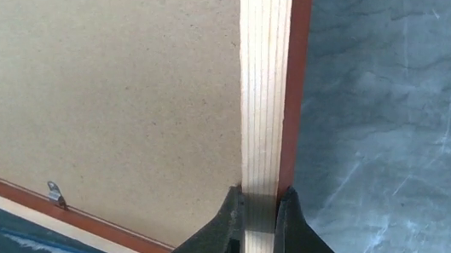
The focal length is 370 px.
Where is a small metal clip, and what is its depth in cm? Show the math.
Location: (56, 198)
Opposite edges: (47, 181), (60, 207)
Size in pixels = sqrt((60 - 47)^2 + (207 - 181)^2) = 29 px
Actual size ≈ 1.9 cm
Depth = focal length * actual size / size in pixels = 370 * 1.9 / 29 = 24.2 cm
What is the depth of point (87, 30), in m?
0.157
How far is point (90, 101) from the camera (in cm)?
17.9
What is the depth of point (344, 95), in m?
0.162
